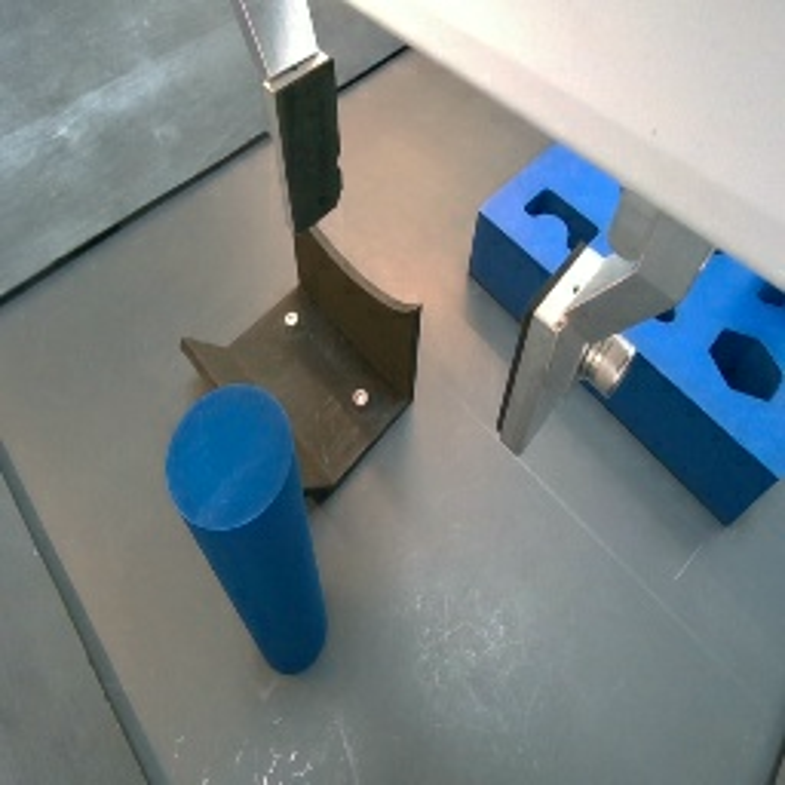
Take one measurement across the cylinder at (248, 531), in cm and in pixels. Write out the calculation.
Physical size: about 3.7 cm
Edges: (198, 542), (304, 521)
Apparent size = sqrt((304 - 198)^2 + (542 - 521)^2) = 108 px
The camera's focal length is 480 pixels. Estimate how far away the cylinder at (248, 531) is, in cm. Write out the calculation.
Depth = focal length * physical size / apparent size = 480 * 3.7 / 108 = 16.4 cm
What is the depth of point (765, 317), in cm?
32.0
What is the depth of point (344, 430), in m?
0.327
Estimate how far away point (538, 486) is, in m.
0.318
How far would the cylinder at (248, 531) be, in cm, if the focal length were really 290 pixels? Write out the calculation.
Depth = focal length * physical size / apparent size = 290 * 3.7 / 108 = 9.9 cm
